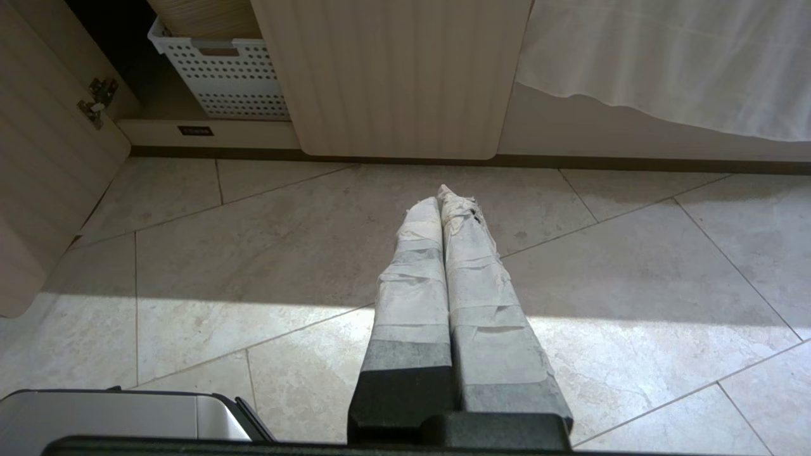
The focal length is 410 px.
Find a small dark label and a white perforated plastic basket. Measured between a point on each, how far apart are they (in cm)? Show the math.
Small dark label: at (190, 130), depth ≈ 88.5 cm
White perforated plastic basket: at (223, 67), depth ≈ 80.5 cm
Offset across the image ≈ 15.2 cm
Depth offset = 88.5 − 80.5 = 8.0 cm
Total distance = √(offset across the image² + depth offset²) = √(15.2² + 8.0²) = 17.2 cm
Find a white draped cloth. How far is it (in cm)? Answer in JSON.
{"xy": [697, 61], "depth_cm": 65.5}
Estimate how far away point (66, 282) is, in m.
0.809
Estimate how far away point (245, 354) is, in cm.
72.1
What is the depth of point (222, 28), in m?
0.765
